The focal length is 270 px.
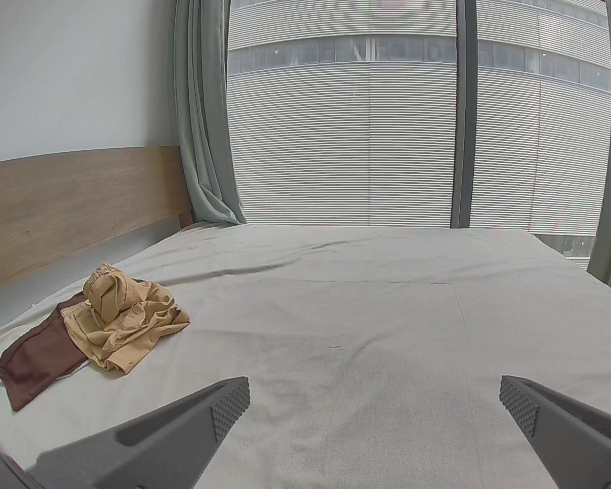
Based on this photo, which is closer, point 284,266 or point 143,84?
point 284,266

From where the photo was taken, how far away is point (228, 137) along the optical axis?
148.9cm

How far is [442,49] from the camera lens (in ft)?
3.863

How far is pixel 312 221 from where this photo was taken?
5.314ft

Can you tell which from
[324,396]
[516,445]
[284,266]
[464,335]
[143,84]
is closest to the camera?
[516,445]

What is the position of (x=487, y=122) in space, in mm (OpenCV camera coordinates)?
(925, -660, 1134)

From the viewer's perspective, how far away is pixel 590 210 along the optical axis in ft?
3.374

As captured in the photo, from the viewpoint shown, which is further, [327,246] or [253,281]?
[327,246]

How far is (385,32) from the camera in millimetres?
1228

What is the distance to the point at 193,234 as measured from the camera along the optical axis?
145.1 cm

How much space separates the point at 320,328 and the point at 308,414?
0.743 ft

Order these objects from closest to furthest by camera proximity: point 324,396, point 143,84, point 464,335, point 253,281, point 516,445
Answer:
point 516,445, point 324,396, point 464,335, point 253,281, point 143,84

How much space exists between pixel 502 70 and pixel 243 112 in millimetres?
1486

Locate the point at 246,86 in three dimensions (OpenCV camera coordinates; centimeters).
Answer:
(-38.7, -92.0, 149.8)

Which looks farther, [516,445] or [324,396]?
[324,396]

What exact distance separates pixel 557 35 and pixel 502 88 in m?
0.537

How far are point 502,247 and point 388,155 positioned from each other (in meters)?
0.789

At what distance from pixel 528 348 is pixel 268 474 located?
51.1 cm

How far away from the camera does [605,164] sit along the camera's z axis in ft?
3.021

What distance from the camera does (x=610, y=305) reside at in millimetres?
434

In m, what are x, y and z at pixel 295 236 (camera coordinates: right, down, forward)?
(-0.048, -0.039, 1.333)

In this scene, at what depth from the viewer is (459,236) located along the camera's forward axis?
115.2 cm

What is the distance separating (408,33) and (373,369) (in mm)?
1650
